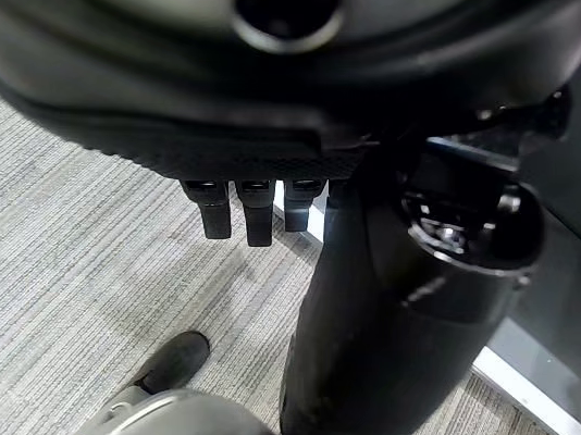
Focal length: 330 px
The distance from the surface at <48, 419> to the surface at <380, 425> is 0.627 m.
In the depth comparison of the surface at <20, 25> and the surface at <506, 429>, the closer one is the surface at <20, 25>.
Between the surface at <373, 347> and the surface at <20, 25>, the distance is 0.080 m.
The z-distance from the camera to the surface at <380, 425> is 0.080 m.
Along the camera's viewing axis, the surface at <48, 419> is 0.492 m out.
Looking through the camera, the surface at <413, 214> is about 0.062 m away.
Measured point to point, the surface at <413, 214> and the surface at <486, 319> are 0.023 m apart.
